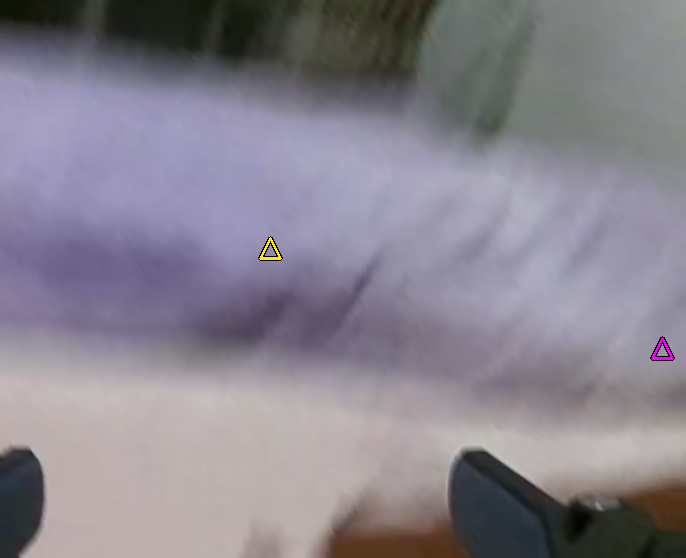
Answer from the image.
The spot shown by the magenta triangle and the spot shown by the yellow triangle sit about 351mm from each other.
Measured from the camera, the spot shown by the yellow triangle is 585mm away.
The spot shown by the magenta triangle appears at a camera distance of 651mm.
